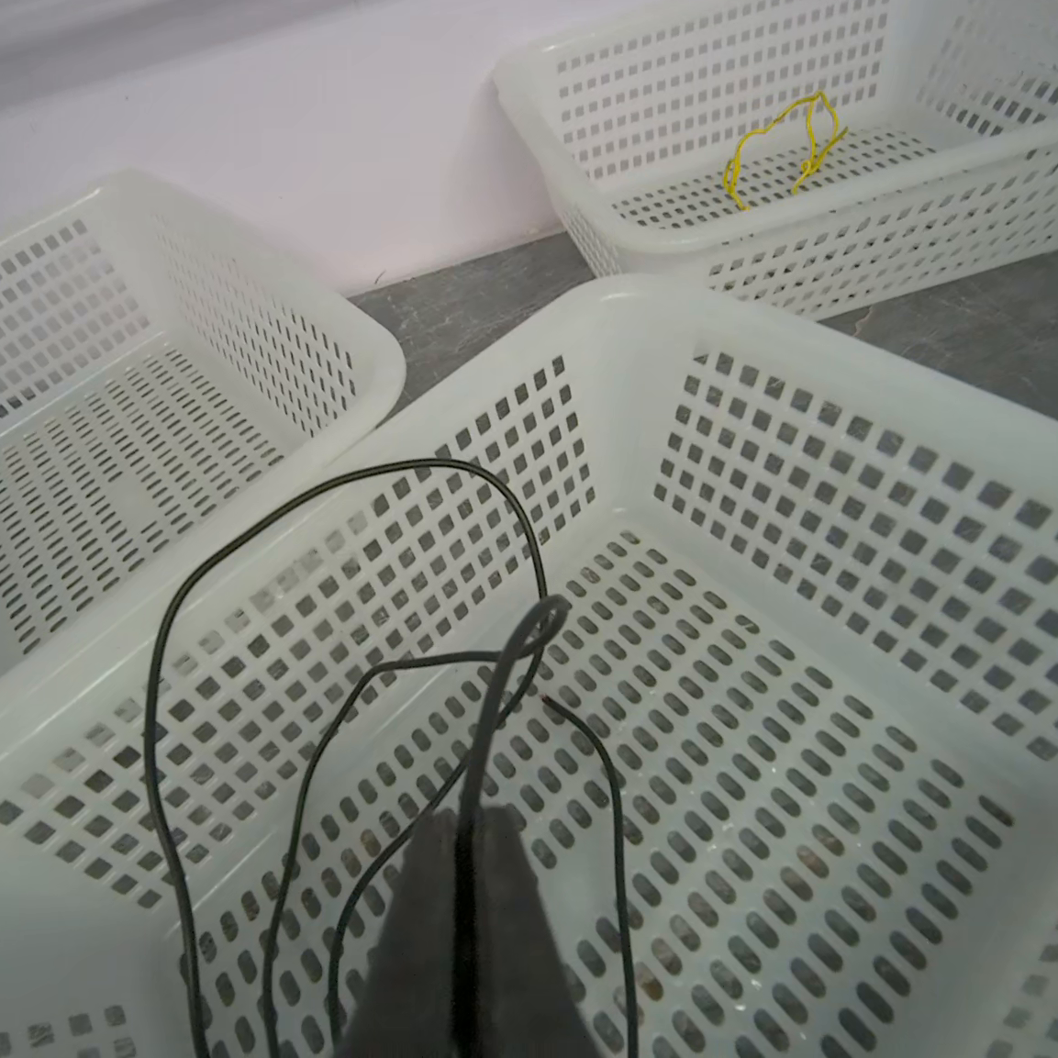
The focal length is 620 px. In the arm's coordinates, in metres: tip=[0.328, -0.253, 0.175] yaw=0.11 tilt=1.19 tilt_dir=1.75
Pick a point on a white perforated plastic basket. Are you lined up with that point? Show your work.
White perforated plastic basket: at (607, 324)
Spot straight below the gripper: (521, 978)
Offset right in the image ≈ 0.060 m
Offset up in the image ≈ 0.197 m
Image right, in the arm's axes = (cos(yaw), sin(yaw)) = (cos(0.11), sin(0.11)) = (0.994, 0.110)
Image up, in the arm's axes = (-sin(yaw), cos(yaw)) = (-0.110, 0.994)
Move = offset right × image right + offset up × image up = 0.060 × (0.994, 0.110) + 0.197 × (-0.110, 0.994) = (0.038, 0.202) m
New position = tip + move = (0.328, -0.253) + (0.038, 0.202) = (0.366, -0.051) m
Length of the move = √(0.038² + 0.202²) = 0.206 m
Lined up (within 0.02 m)? 0.206 ≥ 0.02, so no
